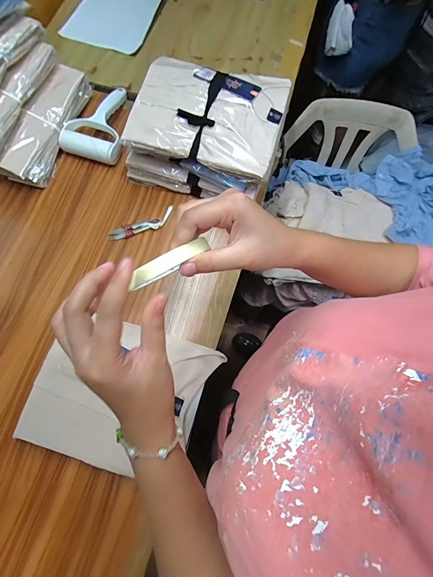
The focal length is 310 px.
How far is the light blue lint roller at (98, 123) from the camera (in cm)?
63.7
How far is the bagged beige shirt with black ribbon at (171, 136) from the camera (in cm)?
53.4
